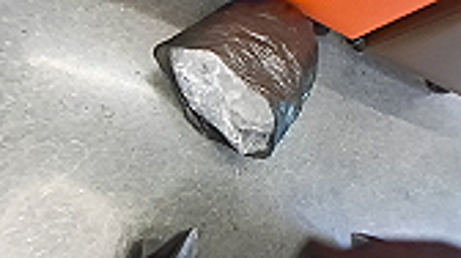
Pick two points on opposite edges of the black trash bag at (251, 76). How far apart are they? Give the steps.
Physical size ≈ 32.3 cm
Endpoints: (186, 116), (313, 39)
Size in the image = √((313 − 186)² + (116 − 39)²) = 149 px
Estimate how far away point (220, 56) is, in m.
0.41
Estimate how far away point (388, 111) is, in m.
0.91
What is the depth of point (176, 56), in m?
0.51
